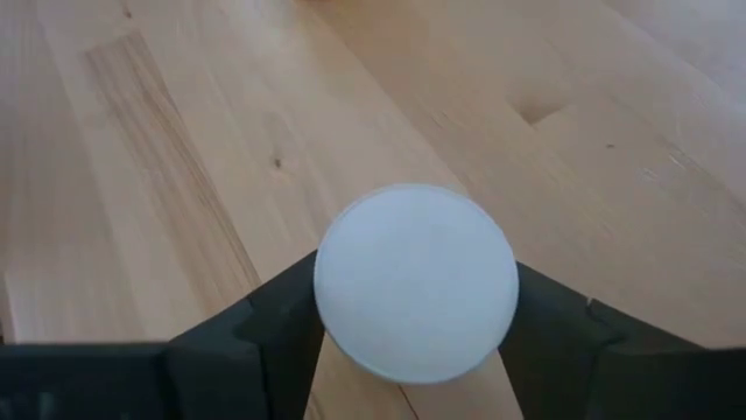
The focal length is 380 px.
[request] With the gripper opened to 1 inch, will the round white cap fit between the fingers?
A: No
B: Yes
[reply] A
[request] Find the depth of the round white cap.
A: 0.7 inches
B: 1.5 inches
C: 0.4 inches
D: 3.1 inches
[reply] D
